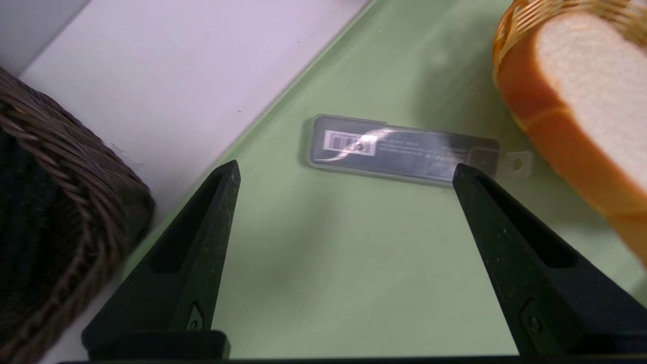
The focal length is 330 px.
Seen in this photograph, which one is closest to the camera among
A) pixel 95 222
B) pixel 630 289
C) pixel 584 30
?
pixel 95 222

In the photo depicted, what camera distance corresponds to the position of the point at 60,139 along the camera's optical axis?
0.466 feet

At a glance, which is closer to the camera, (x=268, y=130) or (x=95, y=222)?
(x=95, y=222)

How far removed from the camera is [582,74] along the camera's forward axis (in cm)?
15.7

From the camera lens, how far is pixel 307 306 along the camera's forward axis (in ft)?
0.753

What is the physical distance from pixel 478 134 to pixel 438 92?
0.131 feet

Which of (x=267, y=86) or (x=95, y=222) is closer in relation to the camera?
(x=95, y=222)

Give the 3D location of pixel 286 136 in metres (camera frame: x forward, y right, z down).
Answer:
(0.235, -0.026, -0.034)

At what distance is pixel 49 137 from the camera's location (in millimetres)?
140

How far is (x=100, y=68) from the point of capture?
0.250m

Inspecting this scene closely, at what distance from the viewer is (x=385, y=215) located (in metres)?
0.228

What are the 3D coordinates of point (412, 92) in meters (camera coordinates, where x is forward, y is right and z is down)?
(0.230, 0.063, -0.065)

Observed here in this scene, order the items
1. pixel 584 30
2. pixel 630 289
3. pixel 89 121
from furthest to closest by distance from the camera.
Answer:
pixel 89 121
pixel 630 289
pixel 584 30

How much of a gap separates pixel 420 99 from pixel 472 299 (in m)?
0.142

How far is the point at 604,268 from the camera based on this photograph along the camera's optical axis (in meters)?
0.216

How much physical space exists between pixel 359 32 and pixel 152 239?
0.211 metres

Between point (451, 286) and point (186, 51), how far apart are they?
0.844 feet

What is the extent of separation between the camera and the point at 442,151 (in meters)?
0.214

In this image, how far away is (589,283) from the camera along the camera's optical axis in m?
0.071

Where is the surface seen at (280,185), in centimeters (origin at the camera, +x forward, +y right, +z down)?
(23.4, -3.0, 0.1)

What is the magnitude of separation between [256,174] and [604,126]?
0.198 m

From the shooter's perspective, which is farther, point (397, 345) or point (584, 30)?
point (397, 345)

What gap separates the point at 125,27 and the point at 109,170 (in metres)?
0.150
